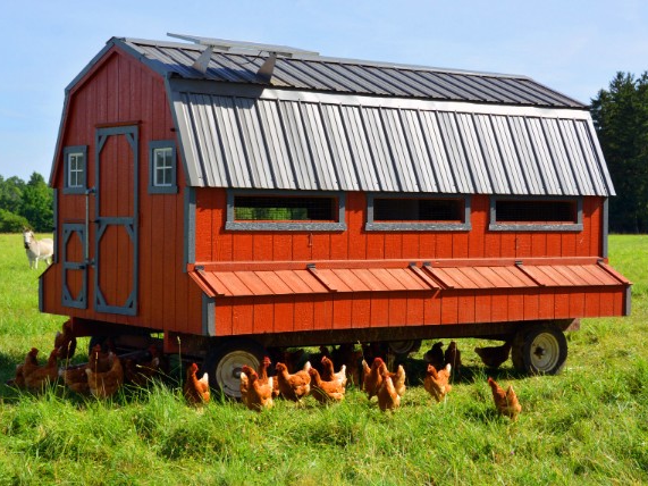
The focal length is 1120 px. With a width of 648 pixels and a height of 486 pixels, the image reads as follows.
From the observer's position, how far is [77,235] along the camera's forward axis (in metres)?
13.6

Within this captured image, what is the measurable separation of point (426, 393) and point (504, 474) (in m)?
3.99

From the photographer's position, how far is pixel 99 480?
332 inches

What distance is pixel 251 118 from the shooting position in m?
12.1

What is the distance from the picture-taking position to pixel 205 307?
11044 millimetres

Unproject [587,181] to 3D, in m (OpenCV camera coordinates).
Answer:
(3.39, -0.80, 14.43)

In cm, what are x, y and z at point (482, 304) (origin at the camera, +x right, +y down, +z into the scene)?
(188, 73, 1327)

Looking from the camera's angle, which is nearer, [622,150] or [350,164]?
[350,164]

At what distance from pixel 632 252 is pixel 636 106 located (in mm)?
36595

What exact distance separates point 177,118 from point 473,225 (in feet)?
13.5

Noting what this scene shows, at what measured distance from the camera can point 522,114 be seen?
1429 cm

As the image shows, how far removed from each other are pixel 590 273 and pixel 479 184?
2075 mm

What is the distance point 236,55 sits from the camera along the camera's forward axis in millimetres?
13005

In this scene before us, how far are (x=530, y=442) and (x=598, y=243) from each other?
5815mm

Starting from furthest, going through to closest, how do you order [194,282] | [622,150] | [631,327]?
[622,150]
[631,327]
[194,282]

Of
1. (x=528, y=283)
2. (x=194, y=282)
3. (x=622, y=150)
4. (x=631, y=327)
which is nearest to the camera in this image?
(x=194, y=282)

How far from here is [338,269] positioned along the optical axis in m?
12.5

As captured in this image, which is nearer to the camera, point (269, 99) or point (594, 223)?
point (269, 99)

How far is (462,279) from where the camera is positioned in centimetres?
1321

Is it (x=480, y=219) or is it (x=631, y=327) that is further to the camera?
(x=631, y=327)

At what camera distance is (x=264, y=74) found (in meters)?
12.3

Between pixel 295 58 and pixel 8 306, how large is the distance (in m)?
7.95

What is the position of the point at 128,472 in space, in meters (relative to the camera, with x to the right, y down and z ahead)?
(-1.49, 1.75, 8.56)
